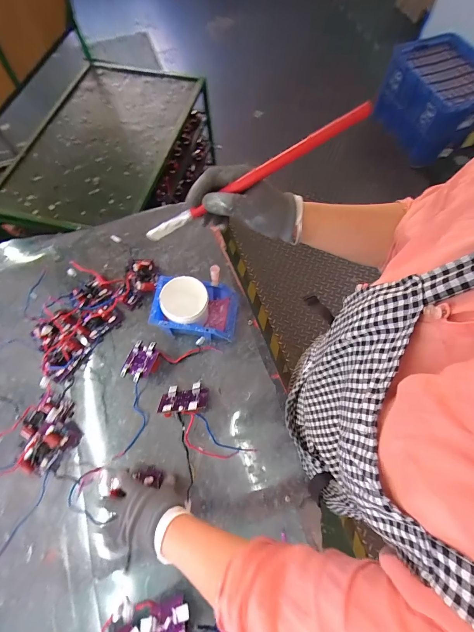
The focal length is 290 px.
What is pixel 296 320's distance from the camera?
151.1 centimetres

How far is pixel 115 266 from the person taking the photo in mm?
751

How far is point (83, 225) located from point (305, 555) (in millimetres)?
1006

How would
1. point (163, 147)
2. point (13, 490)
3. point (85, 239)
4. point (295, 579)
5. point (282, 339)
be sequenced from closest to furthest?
1. point (295, 579)
2. point (13, 490)
3. point (85, 239)
4. point (163, 147)
5. point (282, 339)

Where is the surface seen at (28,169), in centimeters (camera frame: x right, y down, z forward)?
(-72.8, -51.4, 100.5)

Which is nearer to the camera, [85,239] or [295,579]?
[295,579]

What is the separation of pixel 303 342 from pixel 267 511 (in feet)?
3.256

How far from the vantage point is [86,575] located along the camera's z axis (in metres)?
0.514

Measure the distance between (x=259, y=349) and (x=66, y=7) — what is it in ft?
4.550

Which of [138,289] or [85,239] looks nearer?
[138,289]

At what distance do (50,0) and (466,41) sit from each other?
6.709 feet

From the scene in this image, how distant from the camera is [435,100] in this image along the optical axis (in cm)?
147.0

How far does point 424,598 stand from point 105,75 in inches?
67.70

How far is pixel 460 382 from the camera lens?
170 millimetres

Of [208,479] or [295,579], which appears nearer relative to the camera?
[295,579]

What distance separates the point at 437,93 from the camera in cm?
148.0

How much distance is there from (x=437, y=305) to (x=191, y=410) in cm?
44.9

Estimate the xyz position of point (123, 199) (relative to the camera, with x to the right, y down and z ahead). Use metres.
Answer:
(-0.386, -0.396, 0.977)

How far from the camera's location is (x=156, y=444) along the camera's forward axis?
0.586 metres

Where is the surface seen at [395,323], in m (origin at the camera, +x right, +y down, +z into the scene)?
(0.136, 0.007, 0.247)

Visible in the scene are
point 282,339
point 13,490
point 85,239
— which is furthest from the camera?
point 282,339

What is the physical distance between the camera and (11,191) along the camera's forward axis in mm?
996

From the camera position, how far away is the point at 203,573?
0.357 metres
